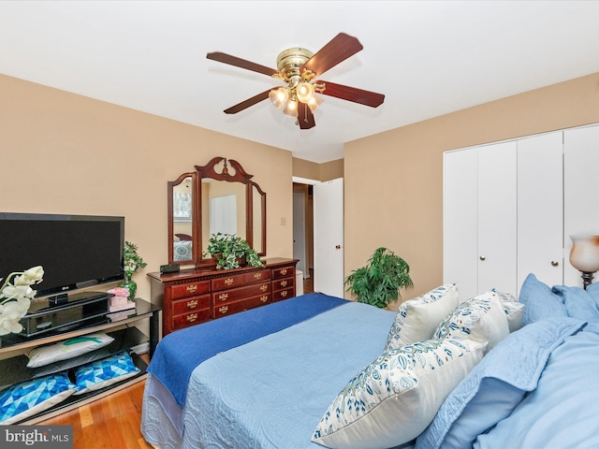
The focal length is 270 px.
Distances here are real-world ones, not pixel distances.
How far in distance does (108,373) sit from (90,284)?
728 millimetres

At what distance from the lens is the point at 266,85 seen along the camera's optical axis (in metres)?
2.37

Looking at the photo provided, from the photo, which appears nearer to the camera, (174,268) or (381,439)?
(381,439)

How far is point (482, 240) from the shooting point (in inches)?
102

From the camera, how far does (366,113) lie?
2.96 m

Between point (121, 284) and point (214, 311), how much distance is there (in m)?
0.93

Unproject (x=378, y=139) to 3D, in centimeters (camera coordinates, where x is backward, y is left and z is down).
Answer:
(-361, -105, -112)

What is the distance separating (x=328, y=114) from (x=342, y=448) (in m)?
2.87

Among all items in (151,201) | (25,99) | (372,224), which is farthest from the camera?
(372,224)

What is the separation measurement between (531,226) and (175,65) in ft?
10.6

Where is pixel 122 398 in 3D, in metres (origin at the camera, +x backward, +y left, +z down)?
(-2.12, 1.38, 1.36)

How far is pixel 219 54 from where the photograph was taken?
1433 mm

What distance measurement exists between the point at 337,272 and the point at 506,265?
2.33 meters

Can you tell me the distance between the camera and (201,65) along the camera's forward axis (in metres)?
2.06

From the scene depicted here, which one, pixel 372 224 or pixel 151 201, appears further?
pixel 372 224

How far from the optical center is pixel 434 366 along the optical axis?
81 centimetres

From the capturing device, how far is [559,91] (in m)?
2.38

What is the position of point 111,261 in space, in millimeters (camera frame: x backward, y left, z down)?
(-2434, 1676, 330)

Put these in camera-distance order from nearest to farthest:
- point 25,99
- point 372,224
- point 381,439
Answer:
point 381,439 → point 25,99 → point 372,224

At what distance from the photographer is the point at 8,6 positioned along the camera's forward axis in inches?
59.5

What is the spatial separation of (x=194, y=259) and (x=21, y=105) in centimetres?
202

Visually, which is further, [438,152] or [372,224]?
[372,224]

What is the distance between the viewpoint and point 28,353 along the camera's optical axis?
2234 millimetres
